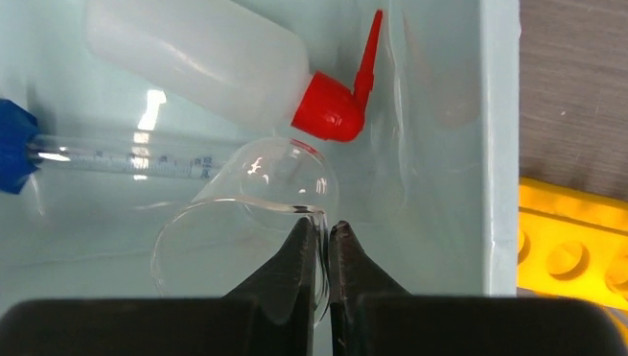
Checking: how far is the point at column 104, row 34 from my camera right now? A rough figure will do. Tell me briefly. The camera sees the point at column 104, row 34 at a depth of 20 centimeters.
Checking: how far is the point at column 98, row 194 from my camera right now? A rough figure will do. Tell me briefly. The camera sees the point at column 98, row 194 at a depth of 29 centimeters.
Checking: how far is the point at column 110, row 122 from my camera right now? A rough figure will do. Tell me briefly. The camera sees the point at column 110, row 122 at a depth of 27 centimeters.
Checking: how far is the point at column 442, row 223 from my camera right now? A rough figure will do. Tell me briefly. The camera sees the point at column 442, row 223 at a depth of 18 centimeters.
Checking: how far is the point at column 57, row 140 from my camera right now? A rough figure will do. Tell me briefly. The camera sees the point at column 57, row 140 at a depth of 27 centimeters.
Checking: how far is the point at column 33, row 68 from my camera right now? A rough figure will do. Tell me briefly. The camera sees the point at column 33, row 68 at a depth of 26 centimeters.
